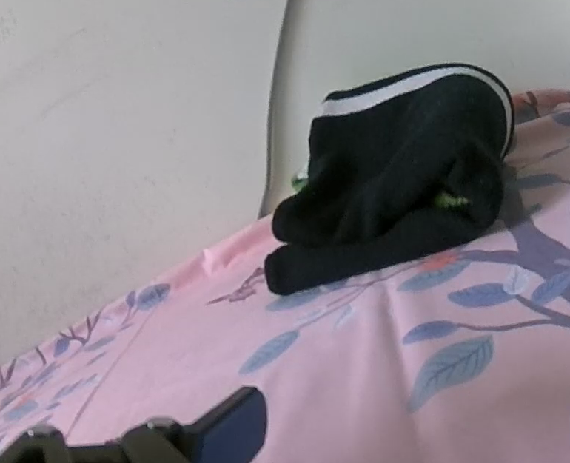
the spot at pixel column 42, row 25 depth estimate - 508mm
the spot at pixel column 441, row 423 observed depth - 182mm
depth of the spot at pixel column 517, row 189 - 347mm
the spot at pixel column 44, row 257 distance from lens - 575mm
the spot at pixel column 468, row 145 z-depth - 309mm
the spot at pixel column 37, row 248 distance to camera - 572mm
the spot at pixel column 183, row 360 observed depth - 365mm
